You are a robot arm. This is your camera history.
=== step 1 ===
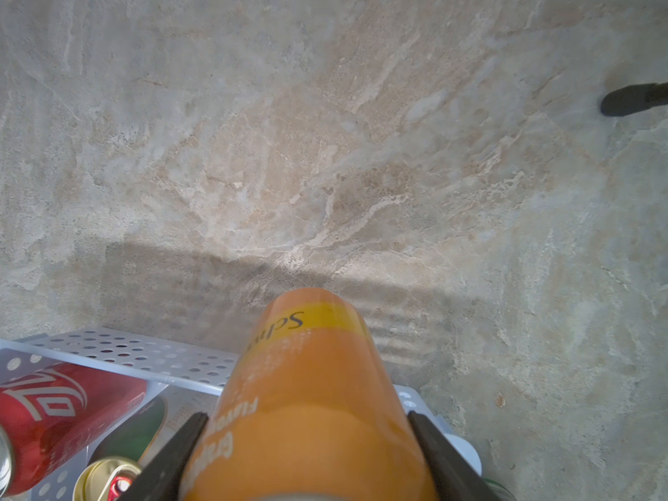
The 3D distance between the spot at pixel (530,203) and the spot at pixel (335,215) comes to 15.8 cm.
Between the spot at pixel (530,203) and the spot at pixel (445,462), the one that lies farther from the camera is the spot at pixel (530,203).
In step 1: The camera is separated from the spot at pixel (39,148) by 26.1 cm.
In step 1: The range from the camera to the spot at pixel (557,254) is 24.8 cm.
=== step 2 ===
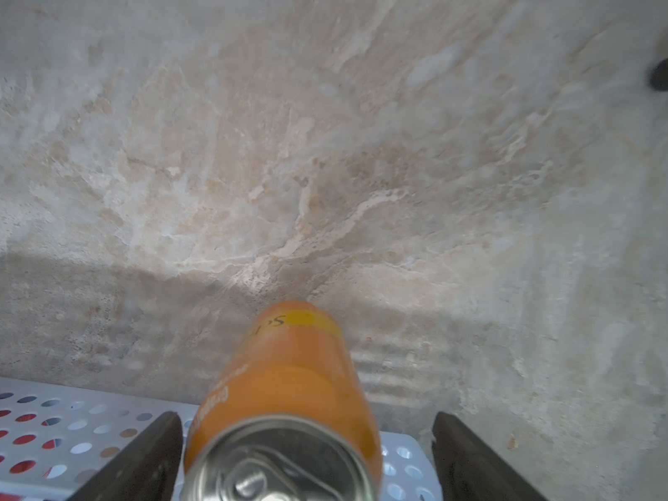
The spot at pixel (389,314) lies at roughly 19.1 cm from the camera.
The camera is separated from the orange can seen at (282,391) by 8.0 cm.
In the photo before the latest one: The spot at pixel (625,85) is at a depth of 24.8 cm.
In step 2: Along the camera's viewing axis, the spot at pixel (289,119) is 18.0 cm out.
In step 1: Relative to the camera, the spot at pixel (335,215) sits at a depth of 25.2 cm.
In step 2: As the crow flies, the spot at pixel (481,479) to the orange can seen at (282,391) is 5.4 cm.
